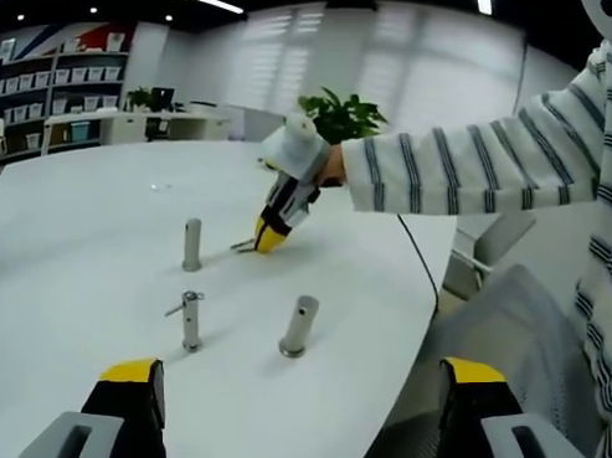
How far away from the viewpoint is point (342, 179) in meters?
0.361

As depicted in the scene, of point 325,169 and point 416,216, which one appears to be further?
point 416,216

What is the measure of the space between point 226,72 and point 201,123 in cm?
155.1

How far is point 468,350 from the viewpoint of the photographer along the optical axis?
0.871 feet

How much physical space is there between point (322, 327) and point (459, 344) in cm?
19.4

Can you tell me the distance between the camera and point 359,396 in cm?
20.8

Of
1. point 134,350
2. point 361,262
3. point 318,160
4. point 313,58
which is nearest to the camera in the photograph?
point 134,350

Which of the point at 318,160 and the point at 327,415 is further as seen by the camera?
the point at 318,160

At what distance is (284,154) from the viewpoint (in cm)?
30.8

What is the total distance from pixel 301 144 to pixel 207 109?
3853 millimetres

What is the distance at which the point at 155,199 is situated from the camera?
47.1cm

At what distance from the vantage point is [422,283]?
446 mm

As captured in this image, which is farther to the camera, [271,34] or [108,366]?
[271,34]

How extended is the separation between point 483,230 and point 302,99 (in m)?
2.042

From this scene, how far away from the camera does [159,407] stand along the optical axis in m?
0.074

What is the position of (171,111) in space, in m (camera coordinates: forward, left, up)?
(3.216, 1.931, 1.772)

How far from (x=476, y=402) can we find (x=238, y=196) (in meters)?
0.589

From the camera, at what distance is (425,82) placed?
212.3cm

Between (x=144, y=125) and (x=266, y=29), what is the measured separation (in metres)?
2.375

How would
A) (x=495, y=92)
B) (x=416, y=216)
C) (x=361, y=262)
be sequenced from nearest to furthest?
(x=361, y=262) → (x=416, y=216) → (x=495, y=92)

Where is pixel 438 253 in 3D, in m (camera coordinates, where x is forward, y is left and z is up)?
(0.617, -0.344, -0.059)

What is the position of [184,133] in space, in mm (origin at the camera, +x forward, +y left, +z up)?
(3198, 1663, 1356)

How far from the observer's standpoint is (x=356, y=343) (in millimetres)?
275
